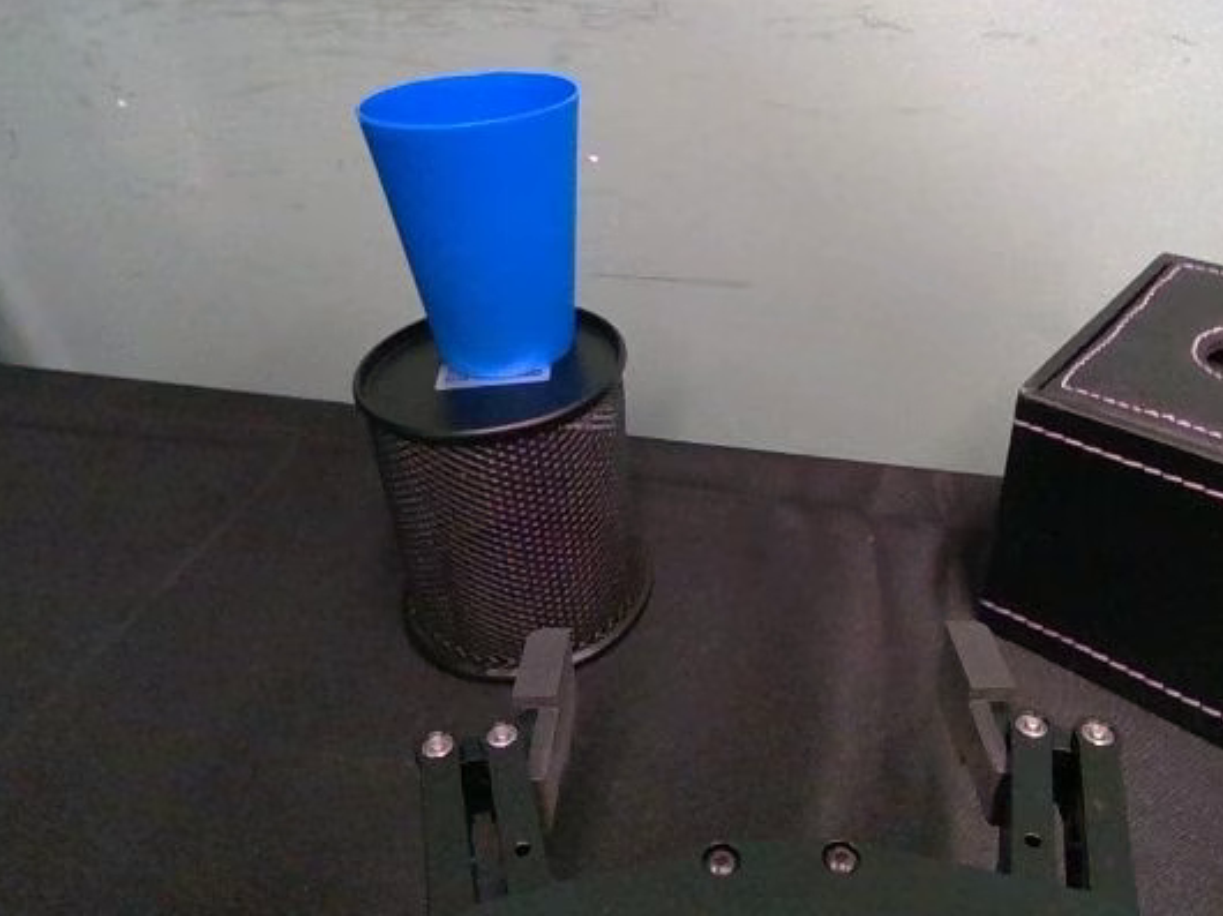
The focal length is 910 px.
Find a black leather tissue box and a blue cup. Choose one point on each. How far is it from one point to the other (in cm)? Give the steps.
Black leather tissue box: at (1212, 545), depth ≈ 24.0 cm
Blue cup: at (474, 148), depth ≈ 23.5 cm
Difference across the image ≈ 22.1 cm
Depth difference = 24.0 - 23.5 = 0.5 cm
Distance = sqrt(difference across the image^2 + depth difference^2) = sqrt(22.1^2 + 0.5^2) = 22.1 cm
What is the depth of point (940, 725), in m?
0.276
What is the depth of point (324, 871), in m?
0.243
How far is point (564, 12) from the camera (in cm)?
59.0
